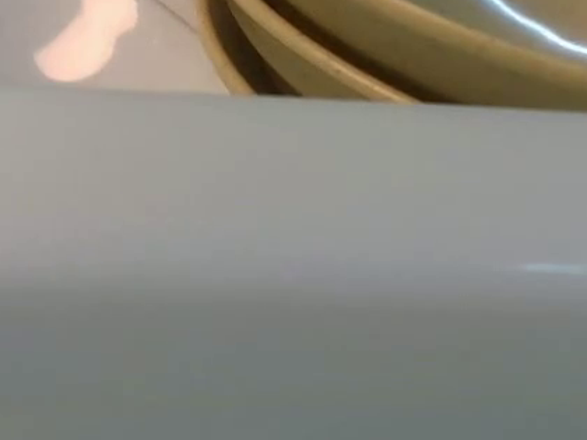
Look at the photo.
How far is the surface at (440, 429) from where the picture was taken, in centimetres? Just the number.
15
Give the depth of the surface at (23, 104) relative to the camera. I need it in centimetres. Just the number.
15
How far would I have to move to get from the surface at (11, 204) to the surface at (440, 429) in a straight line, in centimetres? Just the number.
6
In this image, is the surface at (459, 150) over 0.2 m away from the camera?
nope
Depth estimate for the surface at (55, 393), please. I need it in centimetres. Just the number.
15
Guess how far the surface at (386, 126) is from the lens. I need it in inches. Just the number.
6
